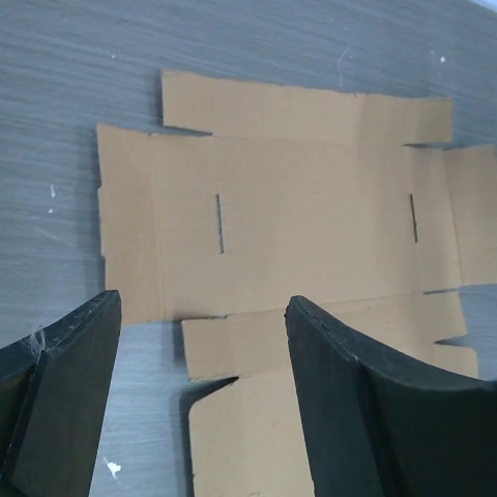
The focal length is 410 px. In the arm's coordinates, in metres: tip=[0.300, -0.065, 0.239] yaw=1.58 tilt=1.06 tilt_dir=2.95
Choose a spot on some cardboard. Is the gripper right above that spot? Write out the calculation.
Cardboard: at (310, 196)
Where the gripper would land: (115, 302)
Gap right in the image ≈ 0.205 m
Gap up in the image ≈ 0.117 m
Image right, in the arm's axes = (cos(yaw), sin(yaw)) = (cos(1.58), sin(1.58)) = (-0.009, 1.000)
Image up, in the arm's axes = (-sin(yaw), cos(yaw)) = (-1.000, -0.009)
Move = gap right · image right + gap up · image up = 0.205 · (-0.009, 1.000) + 0.117 · (-1.000, -0.009) = (-0.119, 0.204) m
Target = tip + move = (0.300, -0.065) + (-0.119, 0.204) = (0.181, 0.139) m
Distance to move = √((-0.119)² + 0.204²) = 0.236 m
Lined up (within 0.02 m)? 0.236 ≥ 0.02, so no
